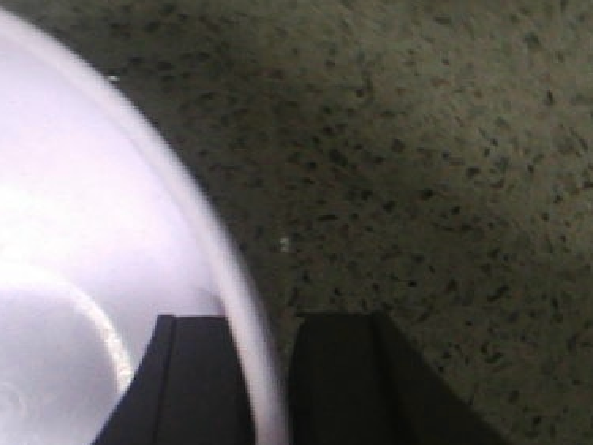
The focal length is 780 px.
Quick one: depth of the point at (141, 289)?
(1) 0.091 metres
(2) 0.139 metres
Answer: 2
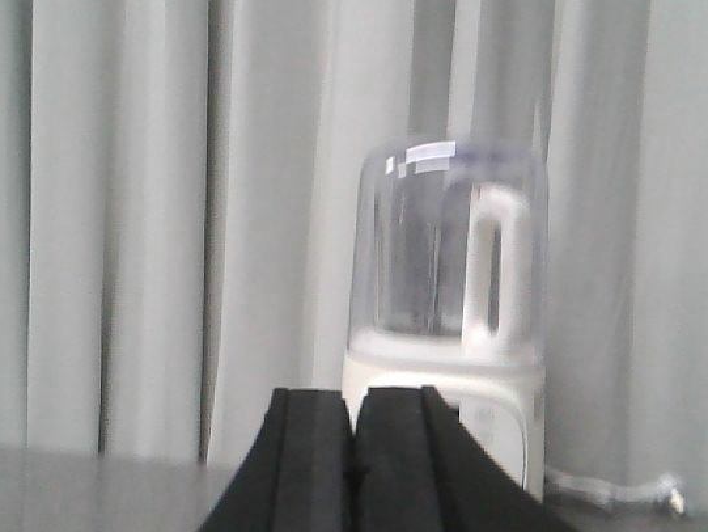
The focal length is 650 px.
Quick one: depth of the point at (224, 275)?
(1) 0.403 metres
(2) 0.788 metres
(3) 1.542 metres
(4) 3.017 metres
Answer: 2
